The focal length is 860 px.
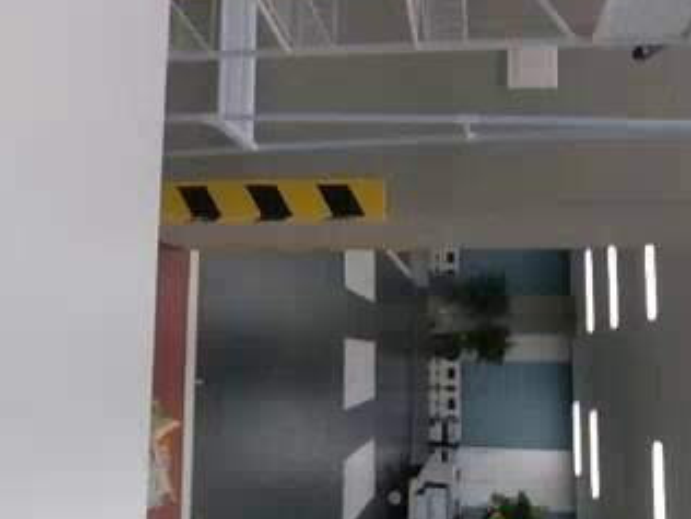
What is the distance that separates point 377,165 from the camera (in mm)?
2181

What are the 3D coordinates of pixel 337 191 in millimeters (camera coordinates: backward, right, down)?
(-2185, -22, -173)

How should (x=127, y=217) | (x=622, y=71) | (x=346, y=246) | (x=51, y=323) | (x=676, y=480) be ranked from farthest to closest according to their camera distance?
(x=676, y=480)
(x=346, y=246)
(x=622, y=71)
(x=127, y=217)
(x=51, y=323)

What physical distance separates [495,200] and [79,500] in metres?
1.74

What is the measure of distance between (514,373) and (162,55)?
12058mm

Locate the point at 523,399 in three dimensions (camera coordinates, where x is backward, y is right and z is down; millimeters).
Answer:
(-12239, 2446, 1929)

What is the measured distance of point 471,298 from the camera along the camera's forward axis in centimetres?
1222.9

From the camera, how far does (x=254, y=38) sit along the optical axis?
211.3 cm

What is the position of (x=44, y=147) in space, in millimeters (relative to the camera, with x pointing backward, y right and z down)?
(-451, -162, -60)

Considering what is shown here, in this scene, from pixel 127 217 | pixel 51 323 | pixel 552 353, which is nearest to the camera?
pixel 51 323

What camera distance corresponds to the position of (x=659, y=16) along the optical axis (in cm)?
159.8

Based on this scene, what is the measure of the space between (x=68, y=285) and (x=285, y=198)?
5.725 ft

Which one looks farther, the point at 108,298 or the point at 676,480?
the point at 676,480

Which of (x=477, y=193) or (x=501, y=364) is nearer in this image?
(x=477, y=193)

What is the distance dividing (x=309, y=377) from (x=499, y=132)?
347.2 centimetres

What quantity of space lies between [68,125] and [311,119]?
140.9 cm

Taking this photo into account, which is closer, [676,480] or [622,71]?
[622,71]

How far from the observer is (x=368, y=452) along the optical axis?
26.268ft

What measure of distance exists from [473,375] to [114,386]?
12.09 metres

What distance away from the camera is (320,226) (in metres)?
2.34

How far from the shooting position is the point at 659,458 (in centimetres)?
839.8

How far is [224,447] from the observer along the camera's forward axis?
11.705ft

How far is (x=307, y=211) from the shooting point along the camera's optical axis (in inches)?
87.40
